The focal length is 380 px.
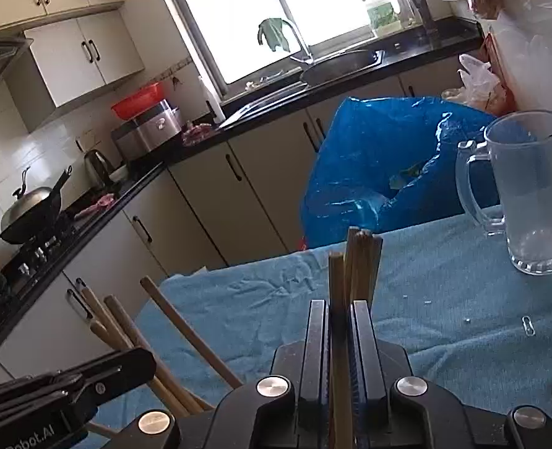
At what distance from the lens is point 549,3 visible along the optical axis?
0.427 meters

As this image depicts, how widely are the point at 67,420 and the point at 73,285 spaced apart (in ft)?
4.012

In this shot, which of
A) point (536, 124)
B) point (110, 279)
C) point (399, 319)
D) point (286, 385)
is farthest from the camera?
point (110, 279)

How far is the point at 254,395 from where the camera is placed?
2.99 inches

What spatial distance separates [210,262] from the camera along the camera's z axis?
1.854 m

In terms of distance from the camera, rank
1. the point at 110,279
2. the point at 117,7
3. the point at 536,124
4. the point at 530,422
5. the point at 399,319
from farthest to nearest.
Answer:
1. the point at 117,7
2. the point at 110,279
3. the point at 399,319
4. the point at 536,124
5. the point at 530,422

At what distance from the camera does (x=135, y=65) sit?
199.3 cm

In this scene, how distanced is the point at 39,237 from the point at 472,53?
5.639 feet

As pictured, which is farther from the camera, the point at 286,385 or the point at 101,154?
the point at 101,154

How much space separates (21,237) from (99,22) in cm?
125.7

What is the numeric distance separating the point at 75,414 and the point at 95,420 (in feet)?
1.447

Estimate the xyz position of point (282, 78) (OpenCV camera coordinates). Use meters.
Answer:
(0.019, -0.751, 1.874)

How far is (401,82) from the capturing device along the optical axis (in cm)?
123.6

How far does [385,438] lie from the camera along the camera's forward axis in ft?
0.211

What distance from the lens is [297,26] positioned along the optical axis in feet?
5.921

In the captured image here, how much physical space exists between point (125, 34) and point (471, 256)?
2.232 meters

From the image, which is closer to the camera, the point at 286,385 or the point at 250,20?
the point at 286,385

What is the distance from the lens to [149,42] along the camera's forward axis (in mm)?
1960

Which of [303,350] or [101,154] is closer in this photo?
[303,350]

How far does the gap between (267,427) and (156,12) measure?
2.279m

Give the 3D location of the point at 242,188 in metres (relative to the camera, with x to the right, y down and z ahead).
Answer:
(-0.150, -0.156, 1.667)

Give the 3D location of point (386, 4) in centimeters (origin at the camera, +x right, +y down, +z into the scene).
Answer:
(50.9, -108.3, 158.0)

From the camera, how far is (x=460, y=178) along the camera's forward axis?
35.1 centimetres
